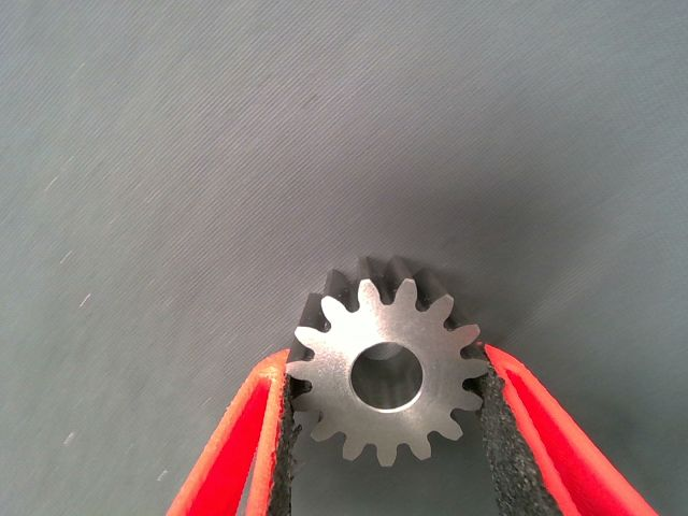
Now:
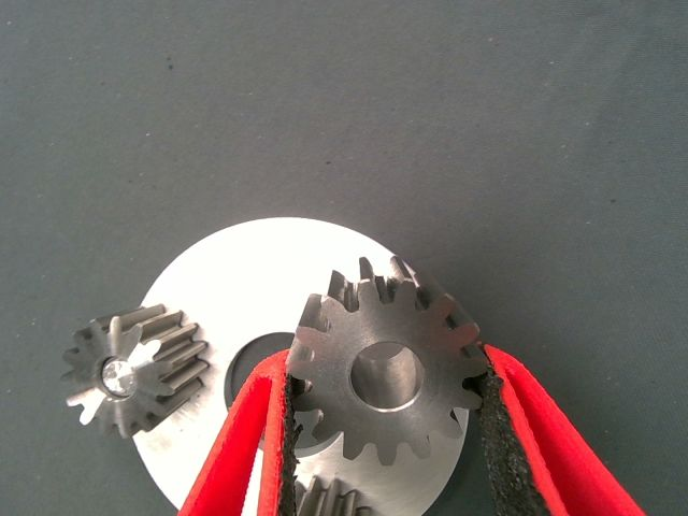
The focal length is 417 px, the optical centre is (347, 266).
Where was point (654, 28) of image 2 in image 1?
out of view
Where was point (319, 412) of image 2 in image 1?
moved
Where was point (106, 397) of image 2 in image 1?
out of view
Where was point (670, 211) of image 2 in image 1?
out of view
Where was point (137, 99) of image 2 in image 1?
out of view
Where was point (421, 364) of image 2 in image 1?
moved
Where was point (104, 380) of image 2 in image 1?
out of view
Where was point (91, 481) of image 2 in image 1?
out of view
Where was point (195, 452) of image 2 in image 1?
out of view
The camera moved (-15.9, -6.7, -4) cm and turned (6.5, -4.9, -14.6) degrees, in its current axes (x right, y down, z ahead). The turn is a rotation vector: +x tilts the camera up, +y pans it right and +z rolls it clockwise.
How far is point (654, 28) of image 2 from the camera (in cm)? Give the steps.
In image 1: out of view, so can't triangulate
Depth by eye ≈ 14.7 cm
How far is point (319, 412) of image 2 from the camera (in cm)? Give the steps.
In image 1: it moved, so can't triangulate
Depth by eye ≈ 8.7 cm
